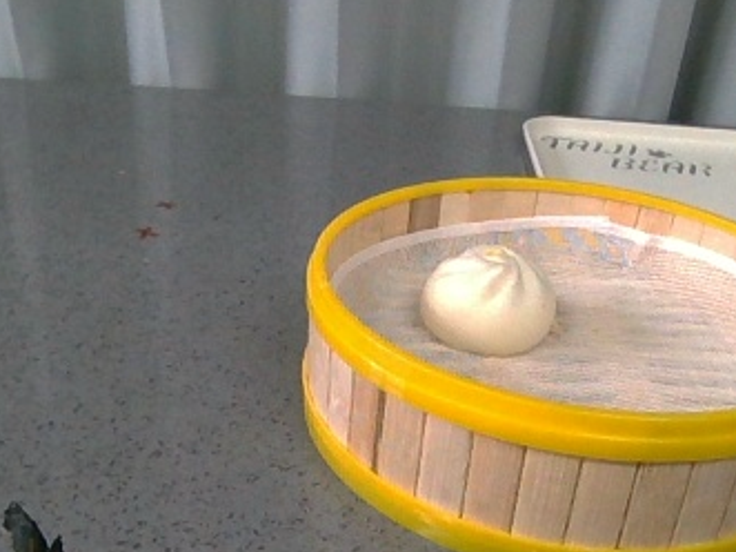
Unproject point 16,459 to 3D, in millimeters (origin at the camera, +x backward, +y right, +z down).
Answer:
(-337, -138, 72)

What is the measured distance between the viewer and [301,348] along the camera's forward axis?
16.88 inches

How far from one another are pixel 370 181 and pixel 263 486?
35.5 cm

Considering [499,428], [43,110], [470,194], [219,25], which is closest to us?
[499,428]

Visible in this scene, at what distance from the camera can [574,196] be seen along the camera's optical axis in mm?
464

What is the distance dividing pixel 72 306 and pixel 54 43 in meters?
0.475

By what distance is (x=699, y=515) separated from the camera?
0.947 feet

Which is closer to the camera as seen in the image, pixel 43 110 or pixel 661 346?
pixel 661 346

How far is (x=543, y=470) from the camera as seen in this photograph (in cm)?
28.0

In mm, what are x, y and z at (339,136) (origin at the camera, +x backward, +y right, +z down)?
(-742, -24, -111)

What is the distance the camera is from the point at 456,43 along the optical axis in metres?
0.834

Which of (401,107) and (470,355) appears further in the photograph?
(401,107)

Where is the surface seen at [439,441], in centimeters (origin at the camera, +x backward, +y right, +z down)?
(-29.2, 2.4, 5.5)

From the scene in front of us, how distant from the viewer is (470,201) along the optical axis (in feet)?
1.507

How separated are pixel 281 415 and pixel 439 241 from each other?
5.16 inches

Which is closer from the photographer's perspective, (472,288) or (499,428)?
(499,428)

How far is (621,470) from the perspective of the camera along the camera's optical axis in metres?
0.276

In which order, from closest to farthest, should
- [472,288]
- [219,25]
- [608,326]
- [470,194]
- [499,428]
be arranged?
[499,428]
[472,288]
[608,326]
[470,194]
[219,25]

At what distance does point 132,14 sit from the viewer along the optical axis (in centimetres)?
81.1

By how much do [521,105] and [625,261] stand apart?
1.358ft

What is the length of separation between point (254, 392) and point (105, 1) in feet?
1.839

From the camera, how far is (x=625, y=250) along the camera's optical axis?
1.501 ft

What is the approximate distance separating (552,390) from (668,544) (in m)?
0.080
